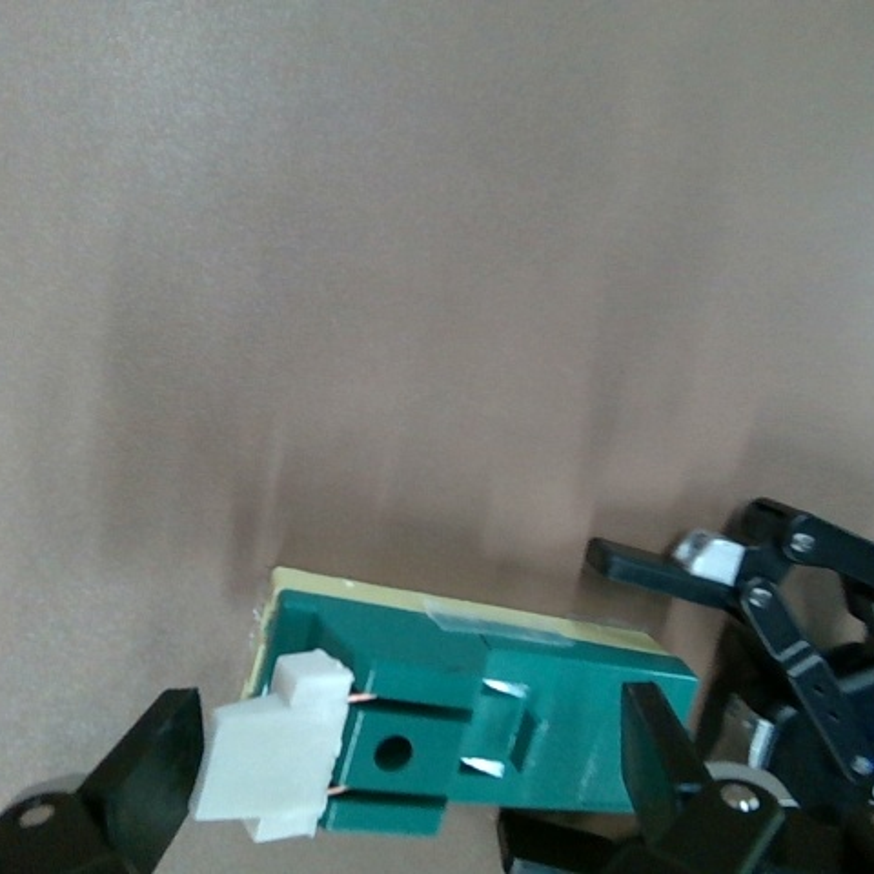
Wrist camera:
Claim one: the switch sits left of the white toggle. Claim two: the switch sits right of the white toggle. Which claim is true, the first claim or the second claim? the second claim
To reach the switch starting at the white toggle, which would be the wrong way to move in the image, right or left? left
